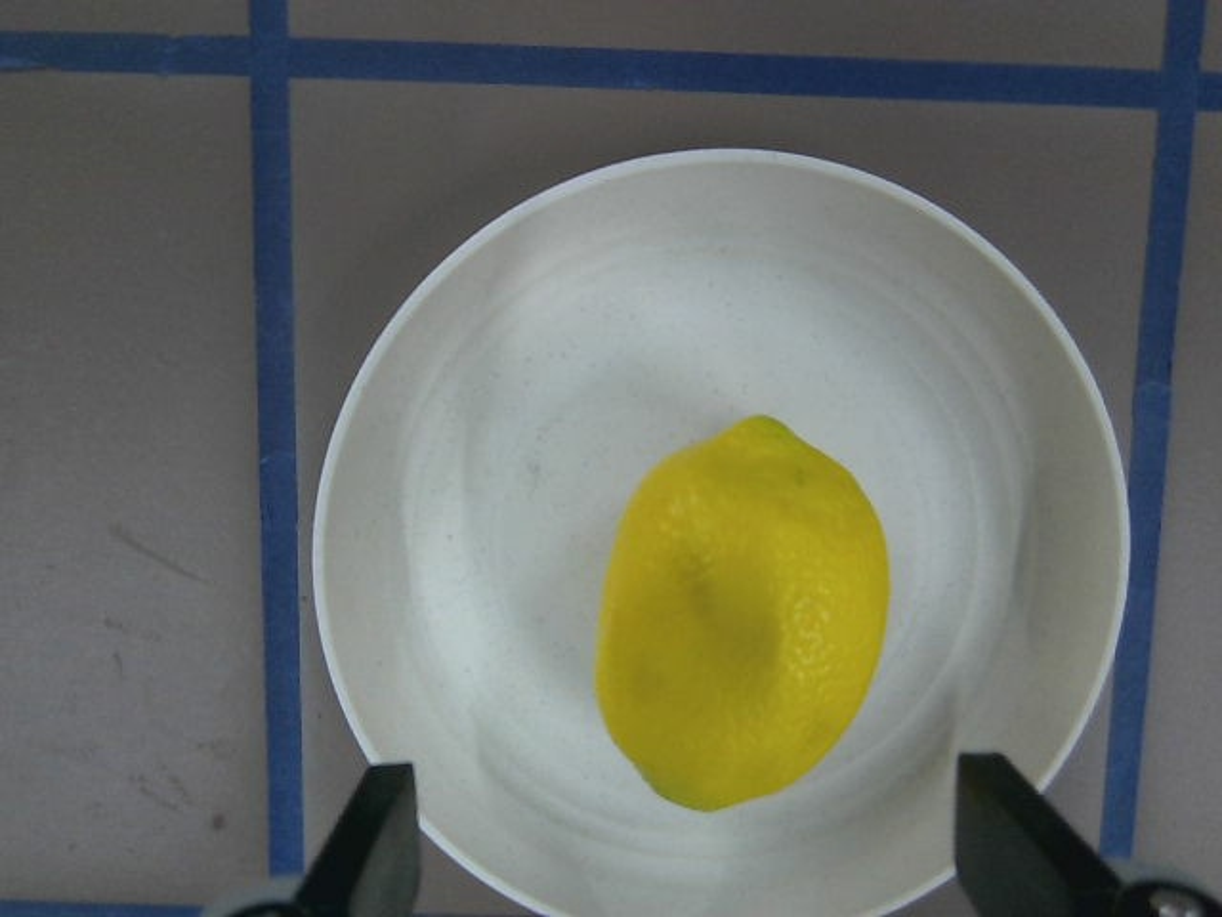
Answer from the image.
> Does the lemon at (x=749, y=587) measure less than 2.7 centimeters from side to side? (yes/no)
no
